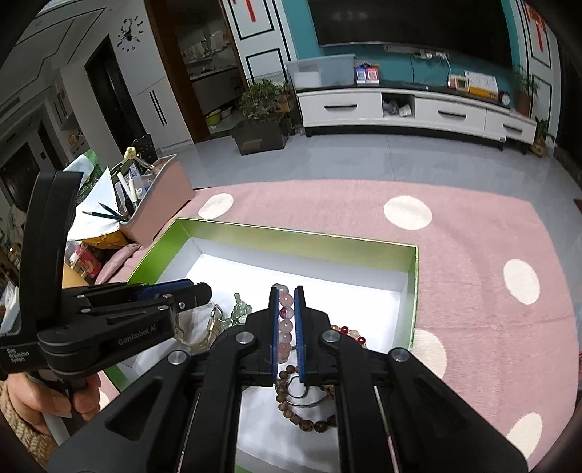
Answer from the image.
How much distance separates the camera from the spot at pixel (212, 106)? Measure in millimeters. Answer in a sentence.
The spot at pixel (212, 106) lies at roughly 2640 millimeters from the camera.
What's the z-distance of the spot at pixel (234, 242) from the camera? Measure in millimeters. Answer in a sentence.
The distance from the camera to the spot at pixel (234, 242) is 252 millimeters.
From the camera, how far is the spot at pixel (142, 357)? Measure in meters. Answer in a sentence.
The spot at pixel (142, 357) sits 0.206 meters from the camera.
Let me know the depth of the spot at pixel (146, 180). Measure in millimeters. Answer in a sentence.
The spot at pixel (146, 180) has a depth from the camera of 398 millimeters.
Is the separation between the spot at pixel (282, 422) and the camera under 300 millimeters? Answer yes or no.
yes
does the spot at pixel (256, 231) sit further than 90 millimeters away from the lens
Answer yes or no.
yes
